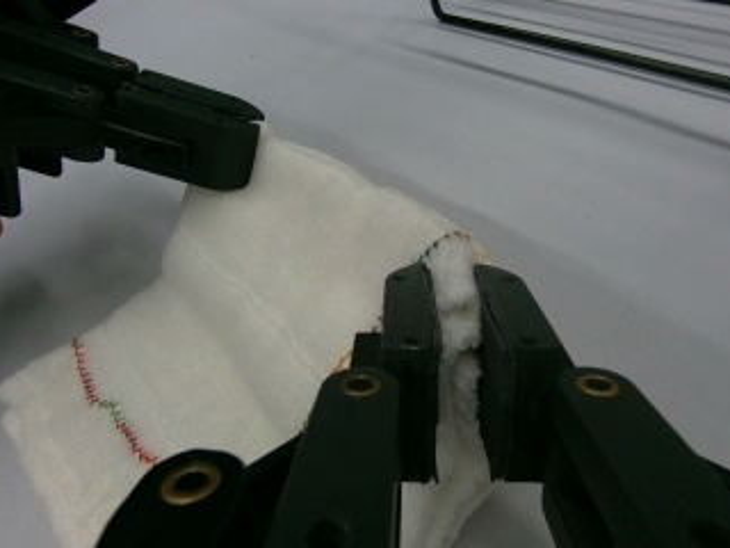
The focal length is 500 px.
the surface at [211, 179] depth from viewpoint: 0.162 m
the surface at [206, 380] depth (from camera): 0.174 m
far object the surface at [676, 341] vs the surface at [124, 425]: the surface at [124, 425]
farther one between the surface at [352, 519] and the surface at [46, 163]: the surface at [46, 163]
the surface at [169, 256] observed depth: 0.195 m
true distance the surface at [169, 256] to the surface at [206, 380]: 0.052 m
